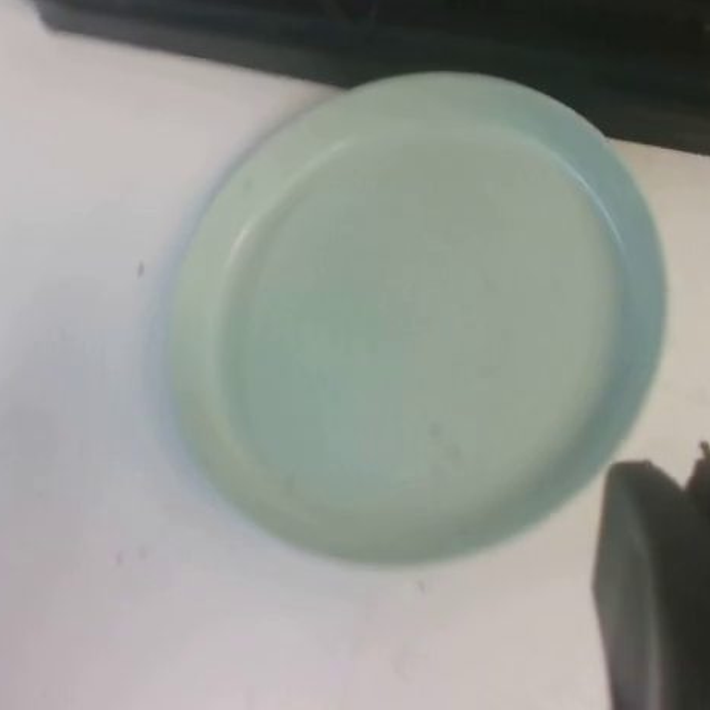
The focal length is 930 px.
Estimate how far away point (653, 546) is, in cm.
9.1
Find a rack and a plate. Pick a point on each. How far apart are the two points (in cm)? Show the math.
Rack: pixel (454, 19), depth ≈ 34.6 cm
Plate: pixel (415, 320), depth ≈ 35.6 cm
Offset in the image plane ≈ 11.2 cm
Depth offset = 35.6 − 34.6 = 1.0 cm
Total distance = √(offset in the image plane² + depth offset²) = √(11.2² + 1.0²) = 11.2 cm
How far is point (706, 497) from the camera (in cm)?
10.3
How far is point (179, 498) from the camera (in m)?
0.380
